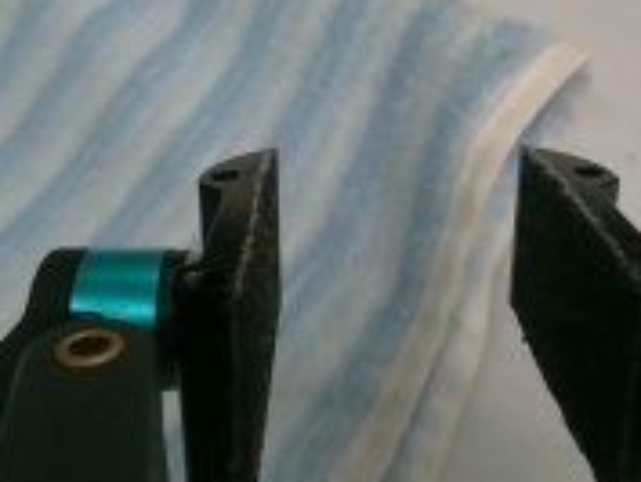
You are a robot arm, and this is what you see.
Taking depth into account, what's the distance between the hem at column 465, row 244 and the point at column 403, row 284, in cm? 1.4 cm
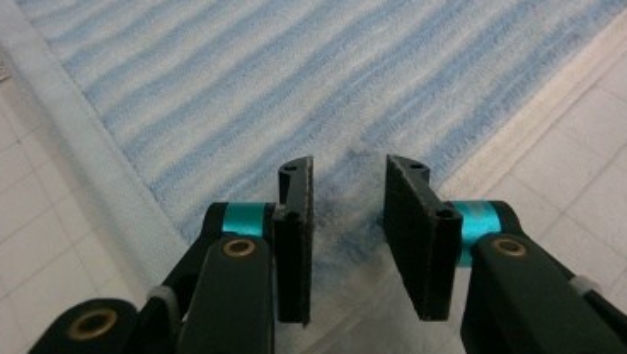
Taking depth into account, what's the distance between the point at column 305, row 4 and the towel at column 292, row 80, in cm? 4.2 cm
